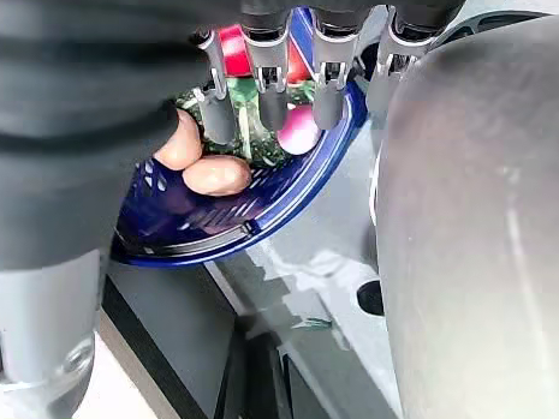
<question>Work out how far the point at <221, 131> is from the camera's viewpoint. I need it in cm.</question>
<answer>16.9 centimetres</answer>
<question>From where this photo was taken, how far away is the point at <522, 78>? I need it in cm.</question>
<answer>9.6 centimetres</answer>
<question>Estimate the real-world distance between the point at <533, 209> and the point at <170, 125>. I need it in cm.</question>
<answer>7.4 centimetres</answer>
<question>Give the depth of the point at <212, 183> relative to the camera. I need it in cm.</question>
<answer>47.7 centimetres</answer>
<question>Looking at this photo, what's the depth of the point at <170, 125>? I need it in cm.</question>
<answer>6.4 centimetres</answer>
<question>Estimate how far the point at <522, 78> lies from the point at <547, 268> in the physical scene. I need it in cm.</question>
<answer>5.2 centimetres</answer>
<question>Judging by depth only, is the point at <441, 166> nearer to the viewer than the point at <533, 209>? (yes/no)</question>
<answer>no</answer>
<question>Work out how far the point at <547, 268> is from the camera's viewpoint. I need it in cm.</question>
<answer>7.2 centimetres</answer>
